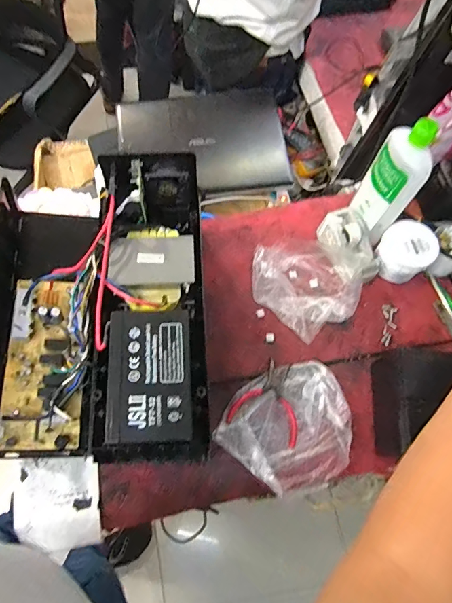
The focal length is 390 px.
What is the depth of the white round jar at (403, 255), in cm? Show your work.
Edges: (404, 219), (404, 283)
Actual size ≈ 10.0 cm
Size in the image = 283 − 219 = 64 px
Depth = focal length × actual size ÷ size in the image = 390 × 10.0 ÷ 64 = 60.9 cm
